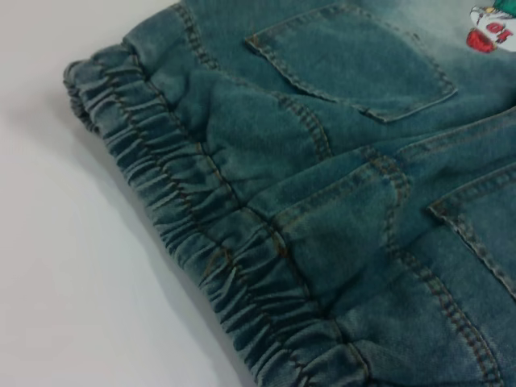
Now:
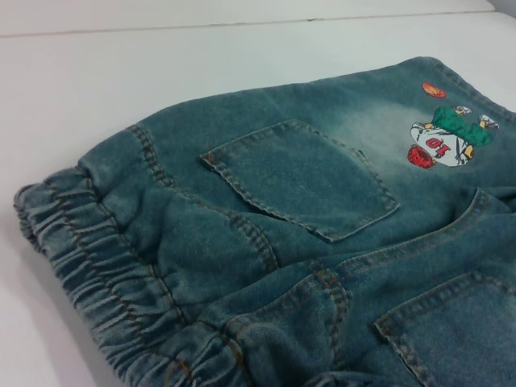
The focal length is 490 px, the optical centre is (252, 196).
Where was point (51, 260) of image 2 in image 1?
[104, 138]
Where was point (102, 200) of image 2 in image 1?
[150, 78]
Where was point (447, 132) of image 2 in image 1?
[509, 16]
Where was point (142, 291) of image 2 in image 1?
[191, 169]
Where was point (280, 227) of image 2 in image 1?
[331, 108]
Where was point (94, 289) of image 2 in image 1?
[146, 167]
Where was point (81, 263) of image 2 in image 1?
[133, 141]
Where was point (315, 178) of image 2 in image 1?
[367, 62]
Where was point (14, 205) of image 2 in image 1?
[64, 82]
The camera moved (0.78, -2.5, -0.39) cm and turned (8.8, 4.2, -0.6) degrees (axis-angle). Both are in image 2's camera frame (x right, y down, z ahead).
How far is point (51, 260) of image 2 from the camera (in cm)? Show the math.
Match in image 1: (104, 138)
Lens distortion: small
With the camera's turn undone = (104, 138) rotated by (-8.8, -4.2, 0.6) degrees = (65, 211)
Shift in y = 211 - 260 = -49 px
Pixels from centre = 211 - 196 = 15 px
Depth = (focal length × move down - pixels from centre × move ahead) / shift = (490 × (-2.5) - 15 × (-0.39)) / (-49) = (-1225 - (-5.85)) / (-49) = -1219.15 / (-49) = 24.9 cm
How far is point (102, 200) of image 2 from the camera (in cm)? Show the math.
Match in image 1: (150, 78)
Lens distortion: small
With the camera's turn undone = (150, 78) rotated by (-8.8, -4.2, 0.6) degrees = (116, 153)
Shift in y = 153 - 200 = -47 px
Pixels from centre = 153 - 196 = -43 px
Depth = (focal length × move down - pixels from centre × move ahead) / shift = (490 × (-2.5) - (-43) × (-0.39)) / (-47) = (-1225 - 16.77) / (-47) = -1241.77 / (-47) = 26.4 cm
